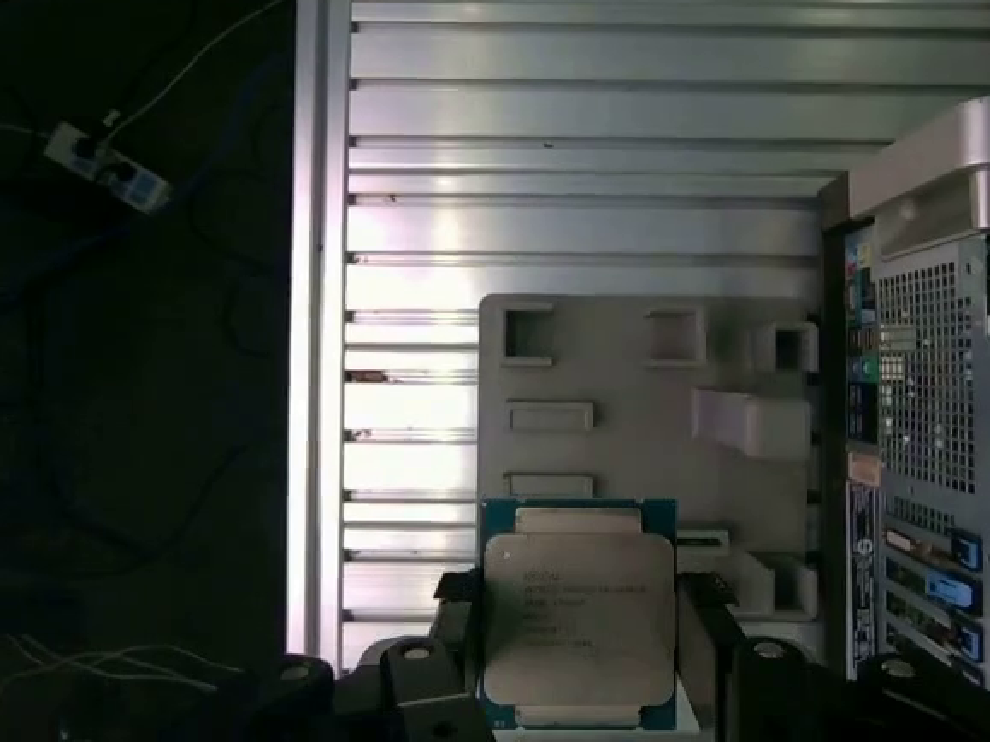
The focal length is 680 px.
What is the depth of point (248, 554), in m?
1.26
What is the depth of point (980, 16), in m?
0.47
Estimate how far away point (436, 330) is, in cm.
45.4
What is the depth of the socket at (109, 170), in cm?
128.6
